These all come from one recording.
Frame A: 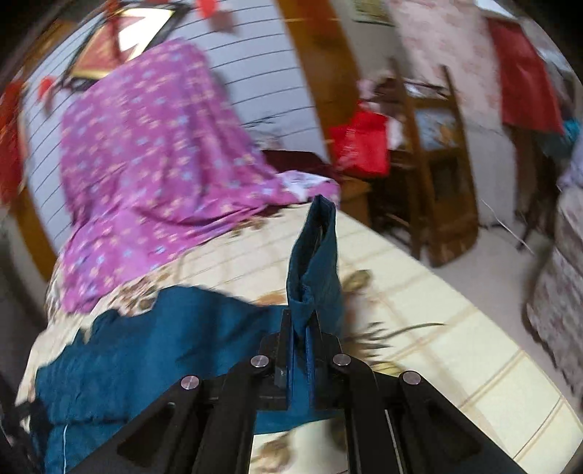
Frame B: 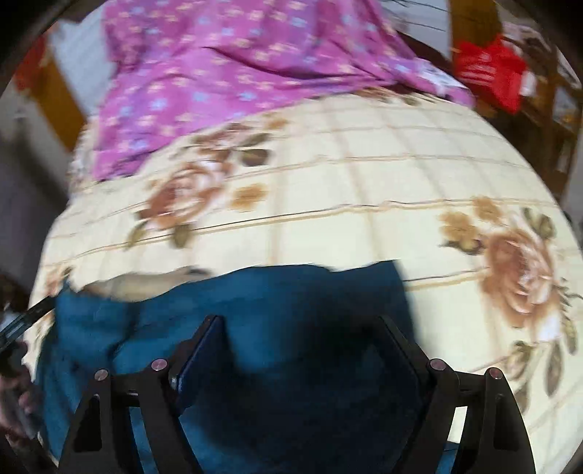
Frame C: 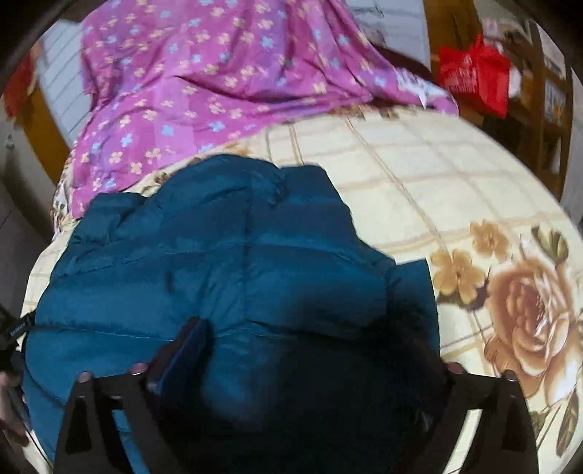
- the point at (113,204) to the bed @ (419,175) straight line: 365 millimeters
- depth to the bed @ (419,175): 235 millimeters
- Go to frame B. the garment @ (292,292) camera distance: 129 millimeters
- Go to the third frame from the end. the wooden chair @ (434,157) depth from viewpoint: 717 millimeters
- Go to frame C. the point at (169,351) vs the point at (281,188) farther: The point at (281,188)
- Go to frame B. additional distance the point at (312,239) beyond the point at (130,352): 111 millimeters
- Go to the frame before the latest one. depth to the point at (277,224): 255 millimeters
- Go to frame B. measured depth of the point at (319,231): 239 millimeters
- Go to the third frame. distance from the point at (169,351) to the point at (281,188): 150 millimeters
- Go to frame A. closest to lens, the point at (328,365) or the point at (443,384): The point at (328,365)
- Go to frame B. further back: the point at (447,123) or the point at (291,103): The point at (291,103)
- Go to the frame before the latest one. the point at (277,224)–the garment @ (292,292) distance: 140 millimeters
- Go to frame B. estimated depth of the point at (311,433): 96 millimeters
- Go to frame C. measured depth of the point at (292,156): 314 millimeters
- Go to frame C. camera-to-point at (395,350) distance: 93 millimeters
